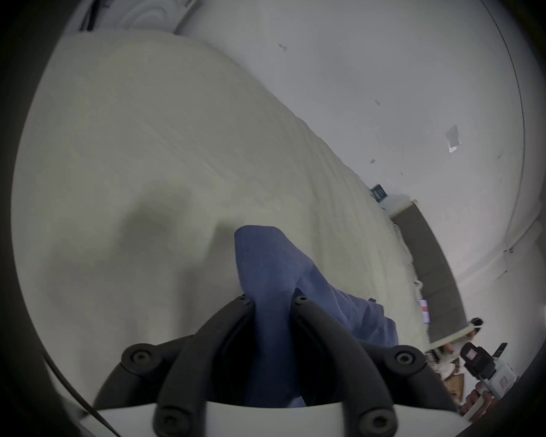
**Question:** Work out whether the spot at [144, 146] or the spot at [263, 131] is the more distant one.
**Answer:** The spot at [263, 131]

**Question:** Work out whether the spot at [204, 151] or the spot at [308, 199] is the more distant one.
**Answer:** The spot at [308, 199]

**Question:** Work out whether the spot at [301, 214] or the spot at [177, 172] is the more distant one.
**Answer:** The spot at [301, 214]

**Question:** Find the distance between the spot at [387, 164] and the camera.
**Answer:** 111.6 centimetres

